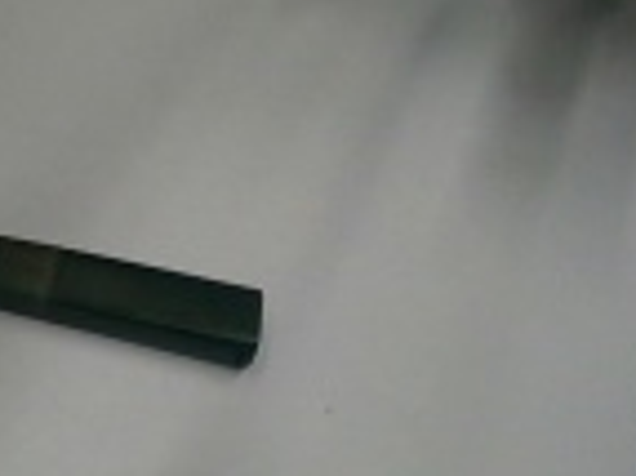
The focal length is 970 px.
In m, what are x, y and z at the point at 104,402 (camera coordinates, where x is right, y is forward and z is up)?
(-0.043, 0.192, -0.034)

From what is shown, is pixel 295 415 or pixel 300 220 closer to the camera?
pixel 295 415

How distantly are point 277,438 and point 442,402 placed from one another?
0.135ft

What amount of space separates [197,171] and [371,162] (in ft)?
0.165

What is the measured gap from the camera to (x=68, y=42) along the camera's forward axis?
27.3cm

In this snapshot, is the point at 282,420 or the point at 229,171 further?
the point at 229,171

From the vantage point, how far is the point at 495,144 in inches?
11.69

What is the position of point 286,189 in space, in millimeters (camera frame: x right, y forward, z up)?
(-9, 257, 12)

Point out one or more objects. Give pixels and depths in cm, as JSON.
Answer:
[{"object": "bar", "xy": [122, 300], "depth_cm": 20.2}]

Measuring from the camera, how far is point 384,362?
8.88 inches

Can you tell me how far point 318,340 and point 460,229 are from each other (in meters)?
0.061

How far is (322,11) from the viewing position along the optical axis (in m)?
0.321

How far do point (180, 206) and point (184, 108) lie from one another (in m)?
0.039

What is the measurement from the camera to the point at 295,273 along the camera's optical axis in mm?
236

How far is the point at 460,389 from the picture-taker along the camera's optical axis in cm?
22.7

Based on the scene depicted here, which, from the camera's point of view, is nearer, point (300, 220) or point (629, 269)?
point (300, 220)

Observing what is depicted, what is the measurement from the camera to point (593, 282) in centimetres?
26.7

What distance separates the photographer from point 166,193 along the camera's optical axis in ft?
0.791
